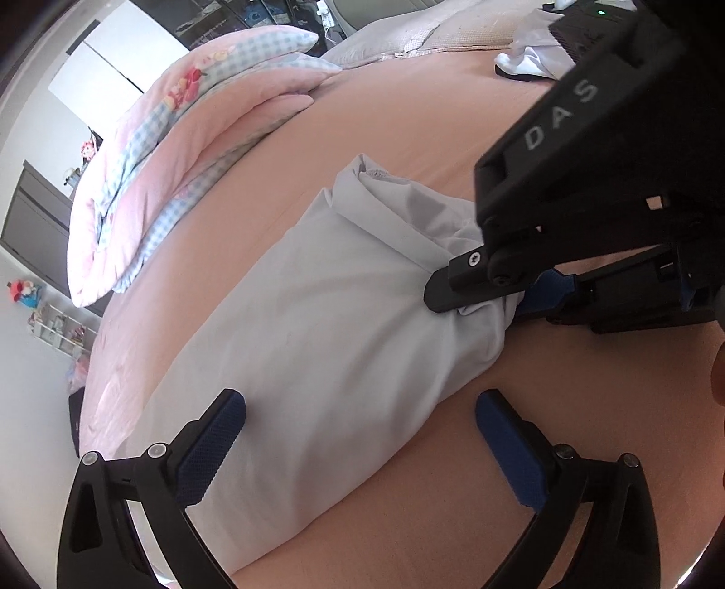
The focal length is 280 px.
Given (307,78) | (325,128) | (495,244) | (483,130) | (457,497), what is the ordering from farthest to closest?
1. (307,78)
2. (325,128)
3. (483,130)
4. (457,497)
5. (495,244)

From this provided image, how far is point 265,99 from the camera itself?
1.508 ft

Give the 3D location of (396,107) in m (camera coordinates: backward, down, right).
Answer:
(-0.291, -0.264, 0.049)

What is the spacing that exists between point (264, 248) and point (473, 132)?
0.754 ft

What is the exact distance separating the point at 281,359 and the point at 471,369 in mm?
89

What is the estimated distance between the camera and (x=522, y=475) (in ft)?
0.215

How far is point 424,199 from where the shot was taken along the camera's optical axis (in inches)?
5.14

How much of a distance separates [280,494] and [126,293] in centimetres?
97.5

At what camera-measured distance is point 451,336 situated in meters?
0.106

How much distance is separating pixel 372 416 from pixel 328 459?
3.2 centimetres

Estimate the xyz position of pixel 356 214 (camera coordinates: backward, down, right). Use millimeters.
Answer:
(-138, -49, -1)

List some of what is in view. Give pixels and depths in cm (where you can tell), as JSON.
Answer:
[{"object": "small white shelf", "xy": [64, 331]}, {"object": "pale grey garment", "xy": [317, 354], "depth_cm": 12.7}]

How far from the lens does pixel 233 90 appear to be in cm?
40.7

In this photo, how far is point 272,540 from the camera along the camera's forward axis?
0.115 meters

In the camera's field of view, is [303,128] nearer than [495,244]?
No

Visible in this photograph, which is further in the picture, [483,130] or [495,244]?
[483,130]

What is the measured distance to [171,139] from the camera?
1.384ft

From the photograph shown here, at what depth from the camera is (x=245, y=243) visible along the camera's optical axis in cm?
30.3
